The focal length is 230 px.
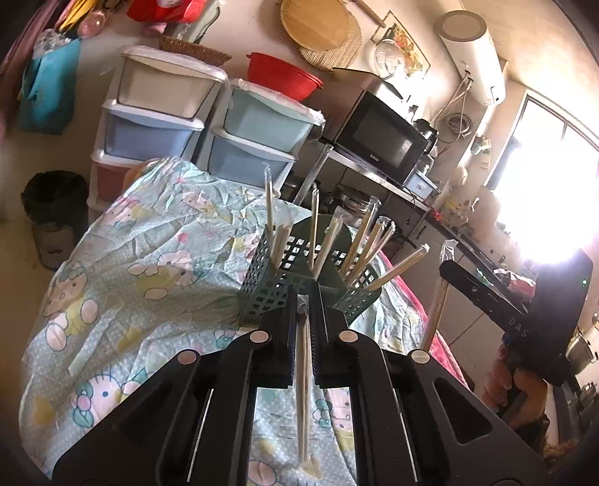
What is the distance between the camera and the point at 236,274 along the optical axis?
1.153 feet

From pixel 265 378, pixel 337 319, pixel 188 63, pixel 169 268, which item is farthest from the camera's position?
pixel 188 63

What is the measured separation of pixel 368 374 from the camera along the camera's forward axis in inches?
2.31

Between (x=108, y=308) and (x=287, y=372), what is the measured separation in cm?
25.3

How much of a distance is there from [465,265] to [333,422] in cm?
155.0

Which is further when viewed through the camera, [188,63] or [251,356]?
[188,63]

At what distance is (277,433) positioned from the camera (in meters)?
0.178

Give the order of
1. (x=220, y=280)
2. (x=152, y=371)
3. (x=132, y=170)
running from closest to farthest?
(x=152, y=371) → (x=220, y=280) → (x=132, y=170)

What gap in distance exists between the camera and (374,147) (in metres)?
0.843

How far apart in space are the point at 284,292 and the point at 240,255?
0.521 ft

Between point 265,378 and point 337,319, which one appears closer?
point 265,378

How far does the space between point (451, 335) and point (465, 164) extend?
146.8 cm

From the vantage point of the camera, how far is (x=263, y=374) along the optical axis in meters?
0.066

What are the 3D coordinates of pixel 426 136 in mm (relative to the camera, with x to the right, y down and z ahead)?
(726, -580, 1073)

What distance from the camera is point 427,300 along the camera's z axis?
1490mm

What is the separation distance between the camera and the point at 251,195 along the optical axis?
64.1cm

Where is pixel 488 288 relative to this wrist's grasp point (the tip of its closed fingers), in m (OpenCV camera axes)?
(0.156, 0.006, 0.008)

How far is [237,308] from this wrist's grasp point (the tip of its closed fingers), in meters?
0.203

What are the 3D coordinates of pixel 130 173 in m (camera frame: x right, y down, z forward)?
(-0.461, -0.179, 0.491)

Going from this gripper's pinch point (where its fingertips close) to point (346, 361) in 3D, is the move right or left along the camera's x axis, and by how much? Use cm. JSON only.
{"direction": "right", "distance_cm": 1.7}

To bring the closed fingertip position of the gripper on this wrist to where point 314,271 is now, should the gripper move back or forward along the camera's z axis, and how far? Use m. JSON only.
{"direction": "forward", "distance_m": 0.140}

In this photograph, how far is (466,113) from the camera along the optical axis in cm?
139.6

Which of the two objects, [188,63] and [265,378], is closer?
[265,378]

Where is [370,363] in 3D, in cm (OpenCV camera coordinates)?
(2.3, 4.0, 6.3)

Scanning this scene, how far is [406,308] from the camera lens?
52.0 centimetres

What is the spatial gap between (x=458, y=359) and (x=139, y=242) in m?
1.943

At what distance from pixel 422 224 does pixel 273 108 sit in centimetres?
142.4
